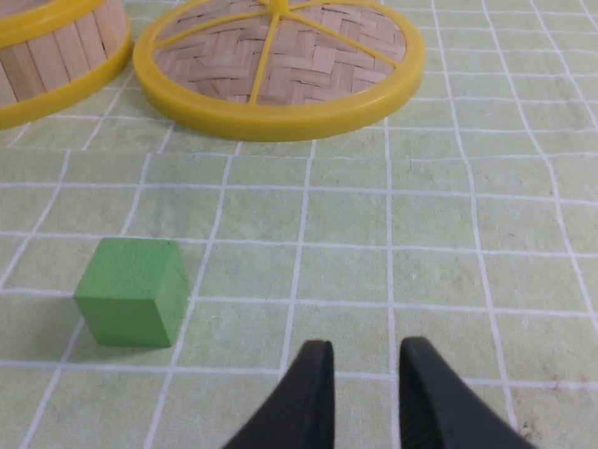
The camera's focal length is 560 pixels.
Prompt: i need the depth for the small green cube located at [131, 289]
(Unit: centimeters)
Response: That's 24.0 cm.

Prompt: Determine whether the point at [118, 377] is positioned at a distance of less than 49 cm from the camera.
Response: Yes.

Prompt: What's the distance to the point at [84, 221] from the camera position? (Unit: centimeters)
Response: Maybe 32.6 cm.

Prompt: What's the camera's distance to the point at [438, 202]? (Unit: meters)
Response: The camera is 0.321 m from the point at [438, 202].

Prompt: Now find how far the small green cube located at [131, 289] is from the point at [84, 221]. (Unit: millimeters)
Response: They're about 104 mm apart.

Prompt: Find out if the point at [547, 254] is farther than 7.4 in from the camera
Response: Yes.

